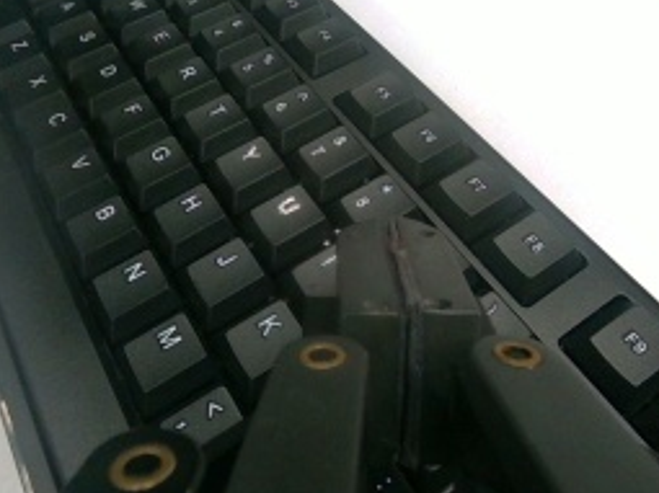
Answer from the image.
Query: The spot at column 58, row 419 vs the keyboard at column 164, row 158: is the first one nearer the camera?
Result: Yes.
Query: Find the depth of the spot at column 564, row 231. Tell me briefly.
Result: The distance between the lens and the spot at column 564, row 231 is 0.13 meters.
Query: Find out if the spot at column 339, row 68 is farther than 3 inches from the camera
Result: Yes.
